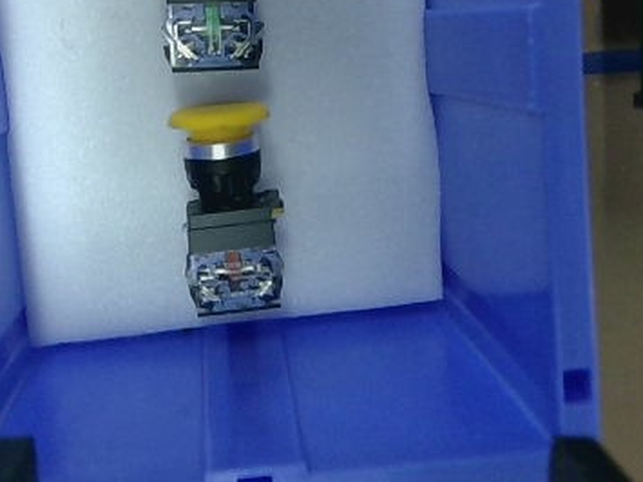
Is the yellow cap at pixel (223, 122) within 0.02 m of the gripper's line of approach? No
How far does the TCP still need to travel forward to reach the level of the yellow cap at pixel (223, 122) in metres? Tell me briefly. 0.152 m.
